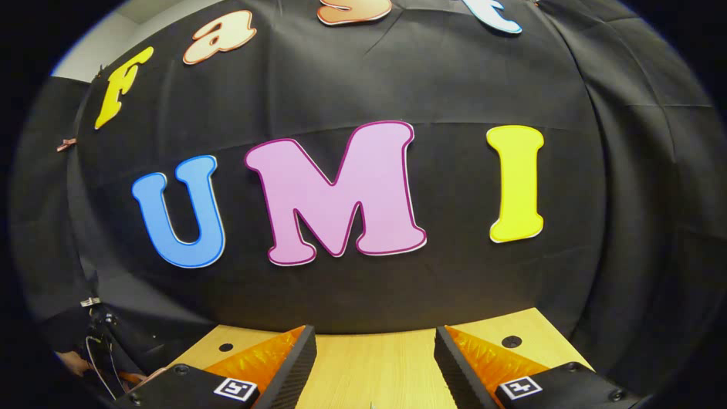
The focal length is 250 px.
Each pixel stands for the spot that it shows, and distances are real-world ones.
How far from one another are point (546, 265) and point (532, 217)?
17.6 centimetres

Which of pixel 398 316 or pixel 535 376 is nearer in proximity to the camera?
pixel 535 376

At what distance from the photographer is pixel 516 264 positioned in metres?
0.526

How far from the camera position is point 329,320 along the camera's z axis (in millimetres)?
599

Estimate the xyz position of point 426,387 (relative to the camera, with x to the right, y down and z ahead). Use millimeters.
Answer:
(138, 456, 390)

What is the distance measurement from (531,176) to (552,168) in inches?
3.16

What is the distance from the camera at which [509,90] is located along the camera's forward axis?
0.470 meters

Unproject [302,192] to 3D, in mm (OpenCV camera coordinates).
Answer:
(-132, -30, 520)

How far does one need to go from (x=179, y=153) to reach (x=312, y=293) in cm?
54.9

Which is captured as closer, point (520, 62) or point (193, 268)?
point (520, 62)

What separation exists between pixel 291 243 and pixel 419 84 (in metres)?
0.501

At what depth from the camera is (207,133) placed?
506 millimetres

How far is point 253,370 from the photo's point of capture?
0.259 feet

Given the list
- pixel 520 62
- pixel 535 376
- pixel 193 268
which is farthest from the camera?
pixel 193 268

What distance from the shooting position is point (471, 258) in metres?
0.530

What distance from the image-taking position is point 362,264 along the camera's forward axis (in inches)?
21.45

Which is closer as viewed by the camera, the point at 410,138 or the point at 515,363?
the point at 515,363

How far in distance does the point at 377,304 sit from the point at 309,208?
319 millimetres

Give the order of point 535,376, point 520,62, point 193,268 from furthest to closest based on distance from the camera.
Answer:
point 193,268 > point 520,62 > point 535,376

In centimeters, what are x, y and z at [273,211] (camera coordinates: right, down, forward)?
(-20.3, 1.5, 52.9)

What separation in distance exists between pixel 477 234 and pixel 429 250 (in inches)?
4.74

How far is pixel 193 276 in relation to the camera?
0.575 meters

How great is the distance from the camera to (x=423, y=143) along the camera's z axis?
1.630ft
